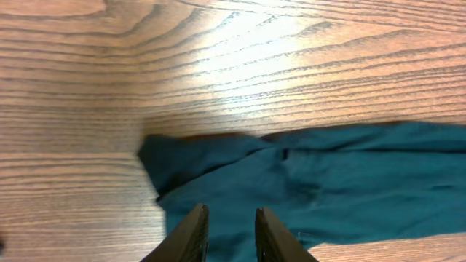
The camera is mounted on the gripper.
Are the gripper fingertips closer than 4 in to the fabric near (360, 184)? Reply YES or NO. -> NO
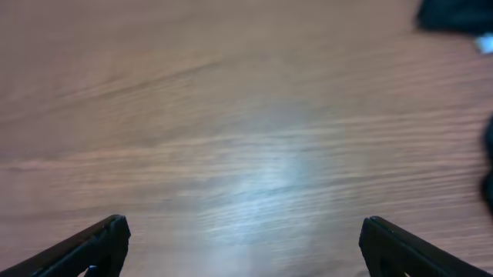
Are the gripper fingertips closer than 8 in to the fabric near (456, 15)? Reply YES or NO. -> NO
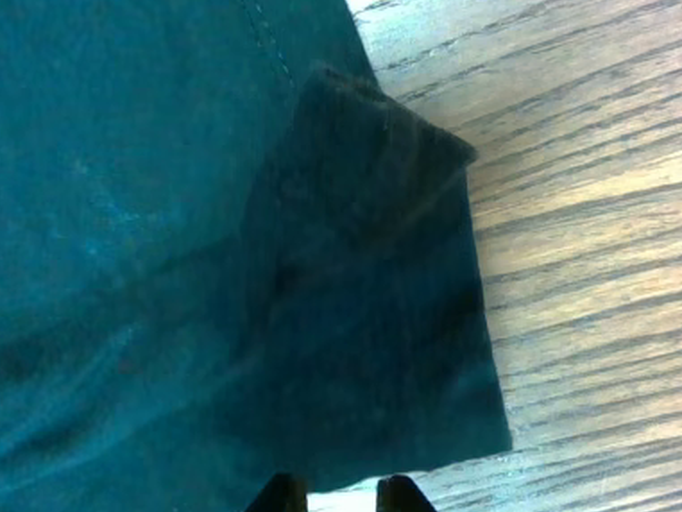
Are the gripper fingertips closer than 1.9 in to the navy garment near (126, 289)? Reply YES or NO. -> NO
